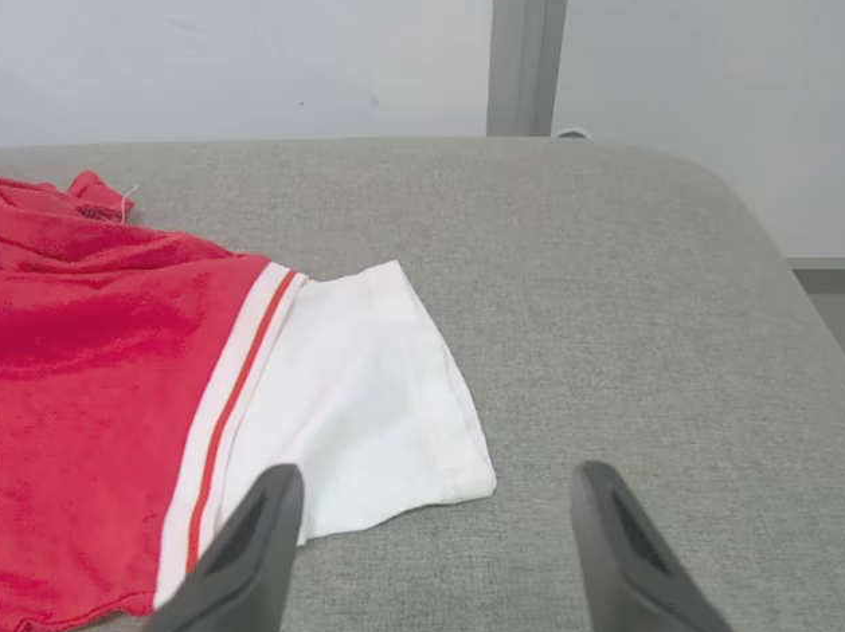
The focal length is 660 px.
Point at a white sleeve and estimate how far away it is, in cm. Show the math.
Location: (359, 413)
Edge pixels: (235, 433), (458, 373)
Apparent size = √((458 - 235)² + (433 - 373)²) = 231 px
Real size ≈ 9.7 cm
Depth = focal length · real size / apparent size = 660 · 9.7 / 231 = 27.7 cm
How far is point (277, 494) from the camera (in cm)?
9.9
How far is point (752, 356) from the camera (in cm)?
30.4
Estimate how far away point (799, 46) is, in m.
0.623
